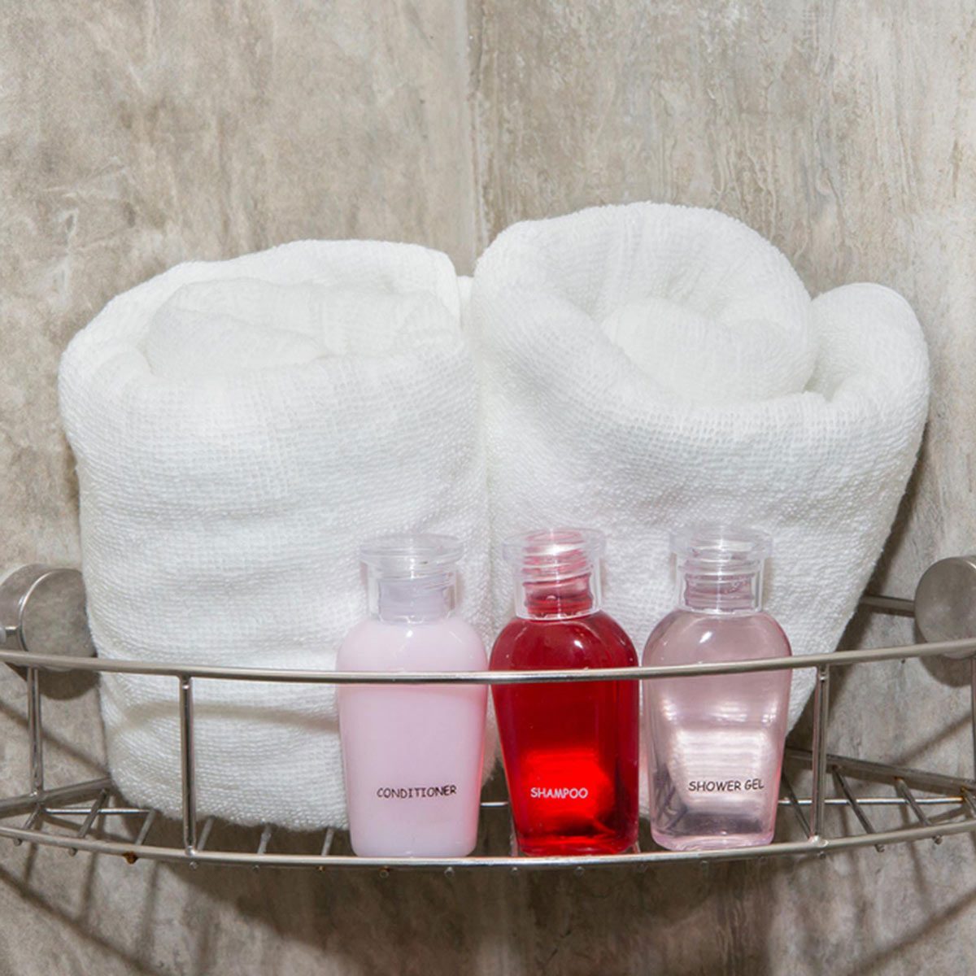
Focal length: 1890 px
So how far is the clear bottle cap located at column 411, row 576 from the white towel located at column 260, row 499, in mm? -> about 42 millimeters
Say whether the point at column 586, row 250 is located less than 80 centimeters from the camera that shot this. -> yes
